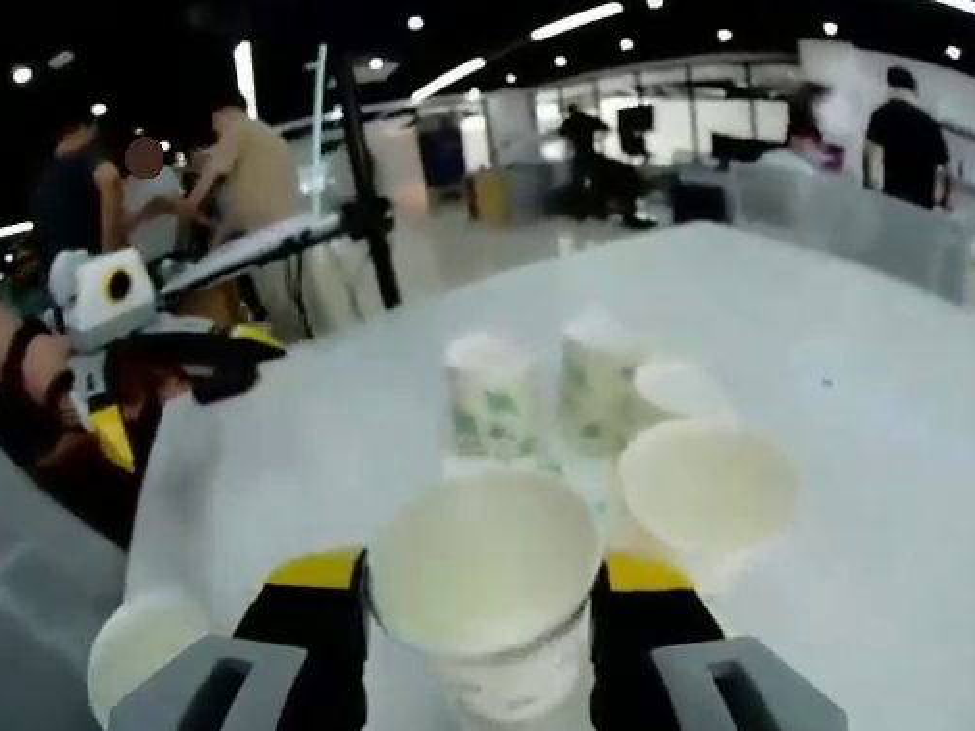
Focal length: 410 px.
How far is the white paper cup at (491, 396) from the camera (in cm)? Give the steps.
Real size ≈ 5.7 cm
Endpoints: (450, 400), (540, 392)
Size in the image = √((540 − 450)² + (400 − 392)²) = 90 px
Distance = focal length × real size ÷ size in the image = 410 × 5.7 ÷ 90 = 26.0 cm
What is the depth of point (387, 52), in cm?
373.7
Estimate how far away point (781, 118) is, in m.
3.099
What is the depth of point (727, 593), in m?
0.162
